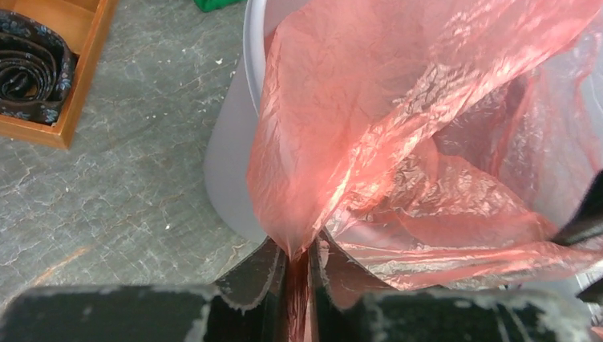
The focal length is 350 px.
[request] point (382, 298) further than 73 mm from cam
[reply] nope
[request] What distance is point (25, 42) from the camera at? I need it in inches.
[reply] 12.7
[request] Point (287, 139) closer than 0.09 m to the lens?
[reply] nope
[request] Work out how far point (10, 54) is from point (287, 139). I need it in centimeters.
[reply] 34.4
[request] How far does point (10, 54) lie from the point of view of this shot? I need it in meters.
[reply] 0.327
